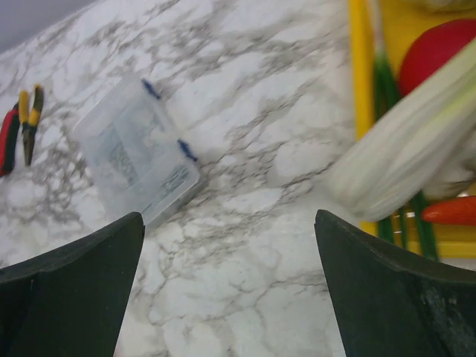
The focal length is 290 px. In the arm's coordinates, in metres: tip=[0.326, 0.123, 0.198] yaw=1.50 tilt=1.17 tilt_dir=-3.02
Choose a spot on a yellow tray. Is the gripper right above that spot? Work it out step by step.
Yellow tray: pixel (405, 20)
Spot straight below the gripper: (307, 237)
Offset right in the image ≈ 0.123 m
Offset up in the image ≈ 0.219 m
Image right, in the arm's axes = (cos(yaw), sin(yaw)) = (cos(1.50), sin(1.50)) = (0.071, 0.997)
Image up, in the arm's axes = (-sin(yaw), cos(yaw)) = (-0.997, 0.071)
Move = offset right * image right + offset up * image up = 0.123 * (0.071, 0.997) + 0.219 * (-0.997, 0.071) = (-0.210, 0.138) m
New position = tip + move = (0.326, 0.123) + (-0.210, 0.138) = (0.116, 0.261) m
Length of the move = sqrt((-0.210)^2 + 0.138^2) = 0.251 m
Lined up (within 0.02 m)? 0.251 >= 0.02, so no
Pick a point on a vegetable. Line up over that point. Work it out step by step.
Vegetable: pixel (457, 211)
Spot straight below the gripper: (307, 237)
Offset right in the image ≈ 0.122 m
Offset up in the image ≈ 0.009 m
Image right, in the arm's axes = (cos(yaw), sin(yaw)) = (cos(1.50), sin(1.50)) = (0.071, 0.997)
Image up, in the arm's axes = (-sin(yaw), cos(yaw)) = (-0.997, 0.071)
Move = offset right * image right + offset up * image up = 0.122 * (0.071, 0.997) + 0.009 * (-0.997, 0.071) = (0.000, 0.122) m
New position = tip + move = (0.326, 0.123) + (0.000, 0.122) = (0.326, 0.245) m
Length of the move = sqrt(0.000^2 + 0.122^2) = 0.122 m
Lined up before the move (within 0.02 m)? 0.122 >= 0.02, so no
